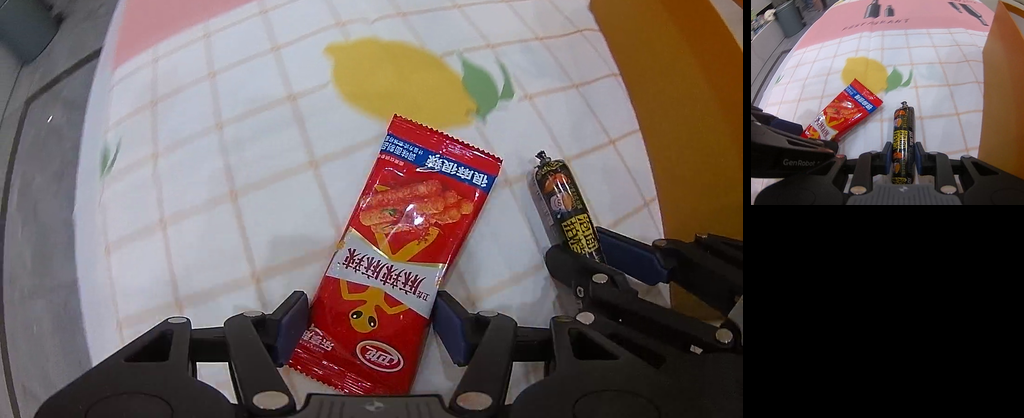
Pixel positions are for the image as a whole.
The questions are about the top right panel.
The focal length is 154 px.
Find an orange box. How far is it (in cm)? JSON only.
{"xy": [1008, 93], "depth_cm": 11.7}
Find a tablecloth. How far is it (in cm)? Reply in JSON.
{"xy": [926, 52], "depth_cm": 25.4}
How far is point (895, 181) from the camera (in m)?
0.115
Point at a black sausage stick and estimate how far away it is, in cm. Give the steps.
Location: (903, 135)
Endpoints: (892, 142), (913, 143)
Size in pixels = √((913 - 892)² + (143 - 142)²) = 21 px
Real size ≈ 1.8 cm
Depth = focal length · real size / size in pixels = 154 · 1.8 / 21 = 13.2 cm
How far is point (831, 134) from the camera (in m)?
0.155
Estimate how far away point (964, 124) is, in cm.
18.0
